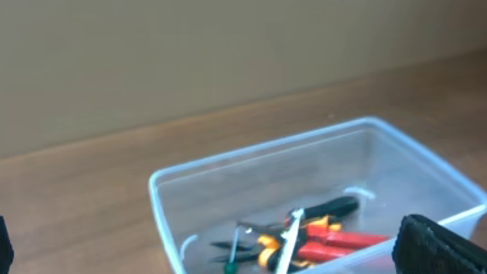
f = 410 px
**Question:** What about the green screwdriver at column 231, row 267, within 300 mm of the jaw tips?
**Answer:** no

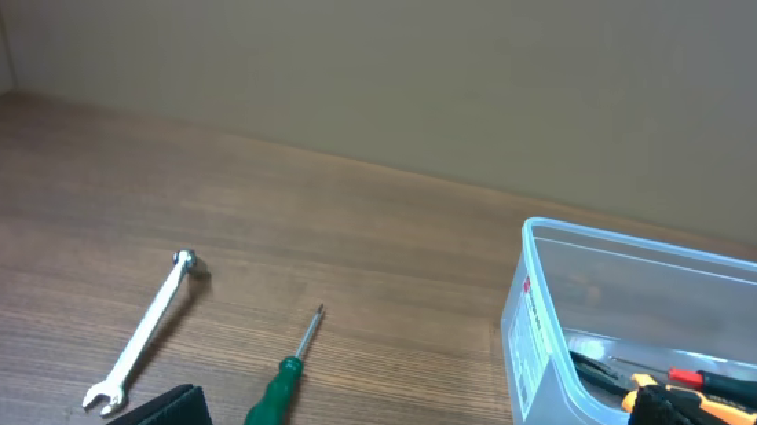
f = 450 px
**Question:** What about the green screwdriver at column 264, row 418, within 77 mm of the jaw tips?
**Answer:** no

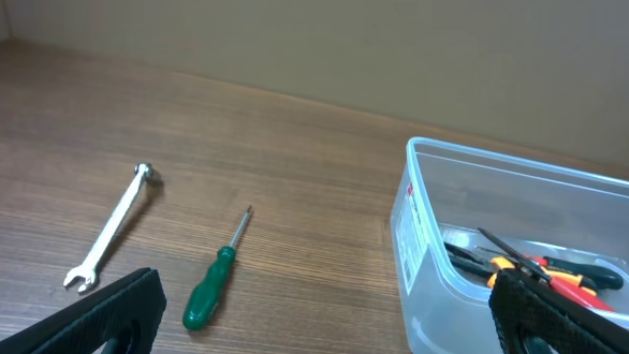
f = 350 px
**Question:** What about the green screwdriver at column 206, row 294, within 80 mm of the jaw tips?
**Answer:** no

